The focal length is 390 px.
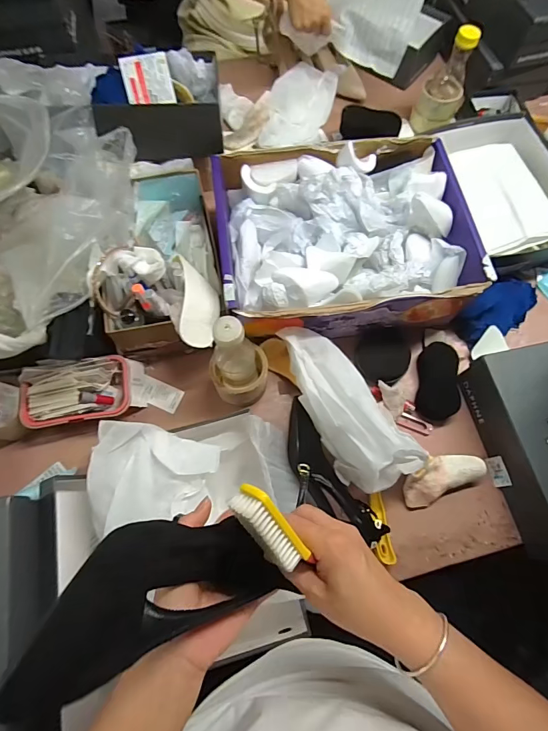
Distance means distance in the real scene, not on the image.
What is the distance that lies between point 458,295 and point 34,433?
2.297 ft

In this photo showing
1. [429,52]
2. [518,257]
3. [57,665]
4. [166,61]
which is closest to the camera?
[57,665]

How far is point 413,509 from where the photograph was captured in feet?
1.948

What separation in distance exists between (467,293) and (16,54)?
0.821 meters

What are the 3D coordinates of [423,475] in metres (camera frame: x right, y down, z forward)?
(0.225, 0.165, 0.578)

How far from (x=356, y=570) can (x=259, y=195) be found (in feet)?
1.943

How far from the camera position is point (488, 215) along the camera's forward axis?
29.25 inches

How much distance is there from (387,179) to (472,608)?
115.8 cm

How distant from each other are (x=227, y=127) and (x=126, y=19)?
1.765 metres

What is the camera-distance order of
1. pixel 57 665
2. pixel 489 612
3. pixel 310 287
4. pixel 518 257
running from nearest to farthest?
pixel 57 665
pixel 310 287
pixel 518 257
pixel 489 612

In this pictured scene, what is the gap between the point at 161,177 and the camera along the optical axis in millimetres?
689

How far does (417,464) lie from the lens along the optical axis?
547mm

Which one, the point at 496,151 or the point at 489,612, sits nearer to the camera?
the point at 496,151

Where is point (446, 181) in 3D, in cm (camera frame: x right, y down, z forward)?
(28.5, -30.5, 63.7)

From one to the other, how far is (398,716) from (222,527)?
21.4cm

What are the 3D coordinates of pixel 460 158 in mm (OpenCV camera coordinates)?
(378, -420, 781)

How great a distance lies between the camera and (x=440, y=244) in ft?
2.097

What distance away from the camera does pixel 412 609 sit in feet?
1.005

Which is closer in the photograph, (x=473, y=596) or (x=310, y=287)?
(x=310, y=287)

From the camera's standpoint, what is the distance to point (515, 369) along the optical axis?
579 mm

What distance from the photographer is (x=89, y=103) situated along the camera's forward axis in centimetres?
59.1

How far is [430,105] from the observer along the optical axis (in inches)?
31.85

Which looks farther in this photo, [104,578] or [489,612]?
[489,612]
